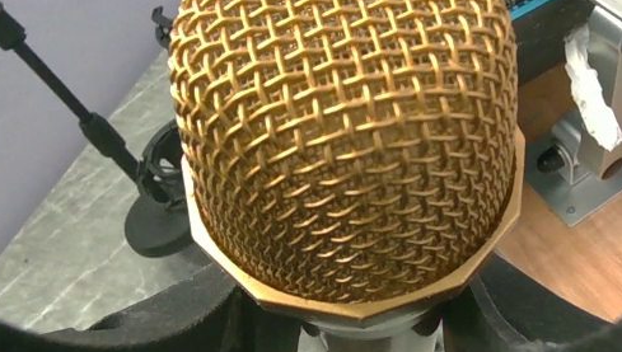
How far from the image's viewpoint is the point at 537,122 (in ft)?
1.845

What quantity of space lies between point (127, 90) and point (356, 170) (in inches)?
37.09

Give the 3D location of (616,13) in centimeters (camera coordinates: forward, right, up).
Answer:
(28.6, 17.2, 9.2)

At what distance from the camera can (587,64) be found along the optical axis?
0.341 metres

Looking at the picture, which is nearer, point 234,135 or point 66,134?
point 234,135

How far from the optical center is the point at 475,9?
66 mm

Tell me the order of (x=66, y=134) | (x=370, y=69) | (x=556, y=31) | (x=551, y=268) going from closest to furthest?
(x=370, y=69) → (x=556, y=31) → (x=551, y=268) → (x=66, y=134)

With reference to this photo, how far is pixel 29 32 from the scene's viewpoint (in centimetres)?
80.1

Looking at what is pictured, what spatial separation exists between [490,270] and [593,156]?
0.400 metres

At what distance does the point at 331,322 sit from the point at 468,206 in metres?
0.028

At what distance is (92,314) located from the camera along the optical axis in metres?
0.677

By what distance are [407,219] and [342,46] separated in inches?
0.86

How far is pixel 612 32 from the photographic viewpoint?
0.306 meters

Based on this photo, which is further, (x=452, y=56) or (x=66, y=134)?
(x=66, y=134)

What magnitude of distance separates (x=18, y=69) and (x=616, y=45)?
2.500ft

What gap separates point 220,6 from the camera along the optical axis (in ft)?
0.216

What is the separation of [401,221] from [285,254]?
1.6 centimetres

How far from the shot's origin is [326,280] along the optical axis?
7.4 centimetres

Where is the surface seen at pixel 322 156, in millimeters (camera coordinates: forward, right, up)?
(61, 1, 2)

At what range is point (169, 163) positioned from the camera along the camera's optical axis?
0.538m

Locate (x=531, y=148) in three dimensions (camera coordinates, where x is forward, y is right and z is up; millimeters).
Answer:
(546, 228, 29)

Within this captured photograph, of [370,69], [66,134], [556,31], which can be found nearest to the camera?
[370,69]

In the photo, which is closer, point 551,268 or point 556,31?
point 556,31
